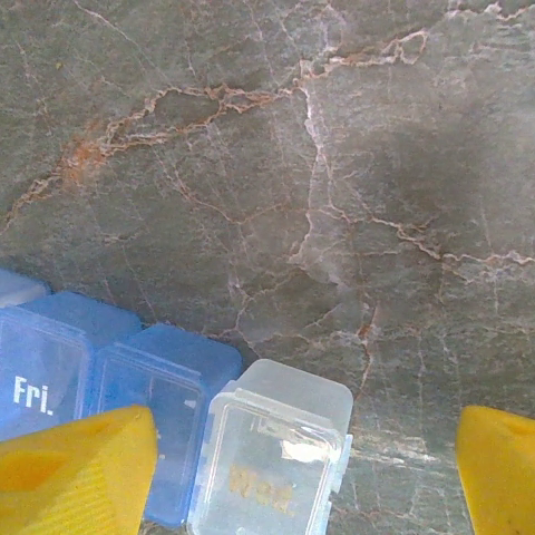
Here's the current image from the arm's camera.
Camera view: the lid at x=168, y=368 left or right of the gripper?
The lid at x=168, y=368? left.
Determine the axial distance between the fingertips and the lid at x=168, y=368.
It's 0.6 centimeters.
